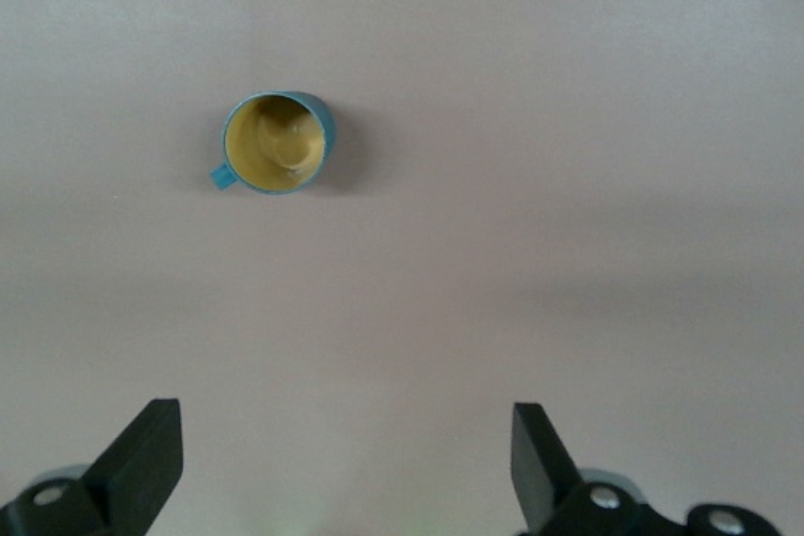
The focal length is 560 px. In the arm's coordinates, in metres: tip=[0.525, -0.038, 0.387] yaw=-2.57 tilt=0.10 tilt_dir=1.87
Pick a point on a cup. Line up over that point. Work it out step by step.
Cup: pixel (278, 134)
Where the gripper would land: (386, 186)
Offset right in the picture ≈ -0.101 m
Offset up in the picture ≈ 0.050 m
Picture right, in the arm's axes = (cos(yaw), sin(yaw)) = (cos(-2.57), sin(-2.57)) = (-0.841, -0.541)
Picture up, in the arm's axes = (-sin(yaw), cos(yaw)) = (0.541, -0.841)
Move = offset right · picture right + offset up · picture up = -0.101 · (-0.841, -0.541) + 0.050 · (0.541, -0.841) = (0.112, 0.013) m
New position = tip + move = (0.525, -0.038) + (0.112, 0.013) = (0.637, -0.025) m
Length of the move = √(0.112² + 0.013²) = 0.113 m
Already lined up (within 0.02 m)? 0.113 ≥ 0.02, so no
